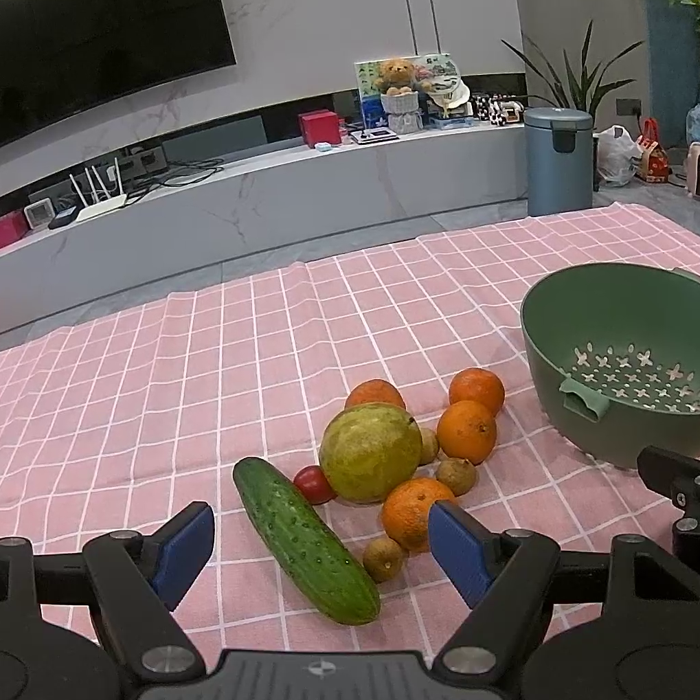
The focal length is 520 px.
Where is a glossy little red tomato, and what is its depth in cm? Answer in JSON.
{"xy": [316, 486], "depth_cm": 34.7}
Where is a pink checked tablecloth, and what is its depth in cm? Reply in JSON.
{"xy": [152, 371], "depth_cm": 54.3}
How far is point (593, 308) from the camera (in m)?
0.394
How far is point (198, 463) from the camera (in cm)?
41.3
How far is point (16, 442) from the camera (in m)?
0.487
